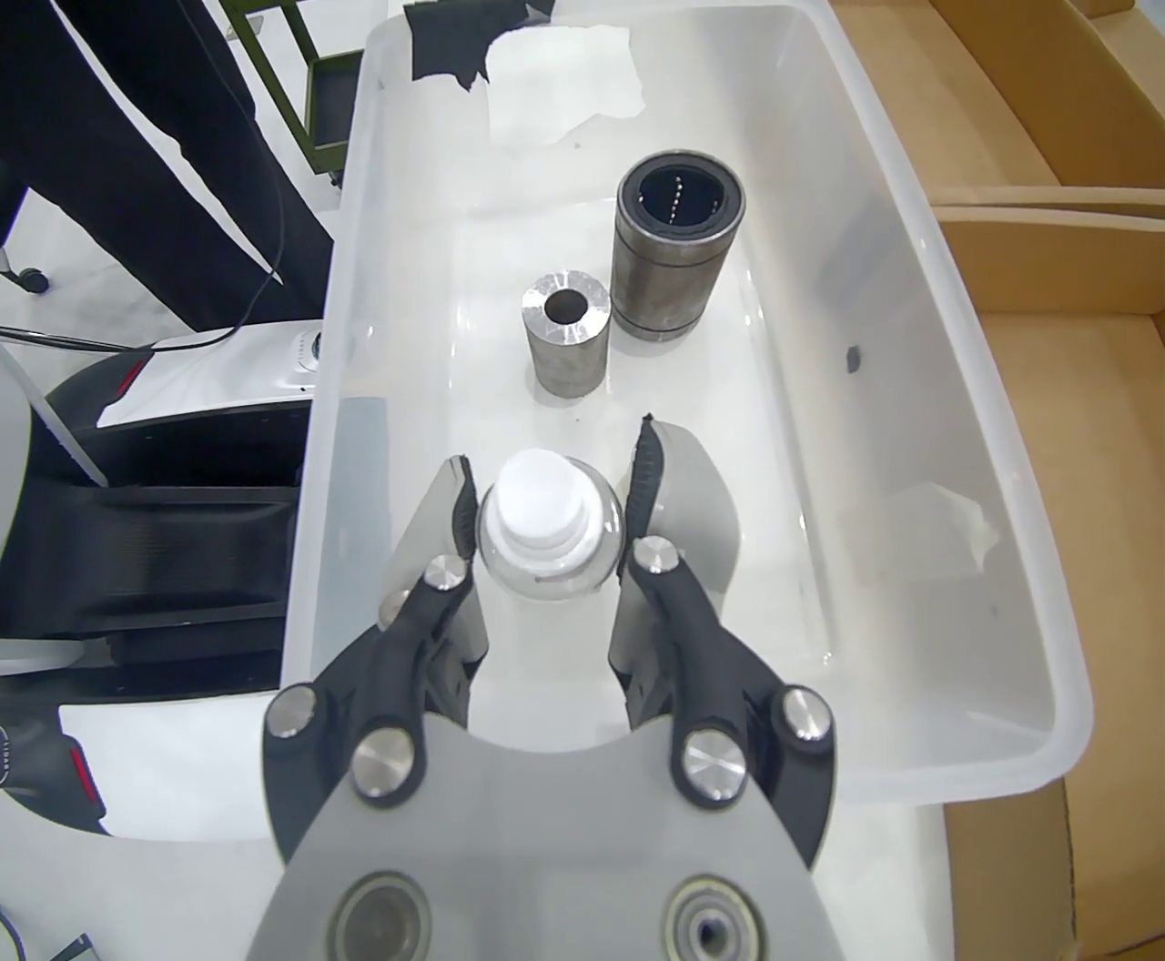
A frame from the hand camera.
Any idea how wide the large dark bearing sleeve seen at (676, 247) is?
4.8 centimeters
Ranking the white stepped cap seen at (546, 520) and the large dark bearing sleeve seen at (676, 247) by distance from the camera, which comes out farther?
the large dark bearing sleeve
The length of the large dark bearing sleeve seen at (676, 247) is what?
8.0 centimeters
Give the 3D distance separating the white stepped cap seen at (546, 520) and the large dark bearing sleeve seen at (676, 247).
12.9 centimeters
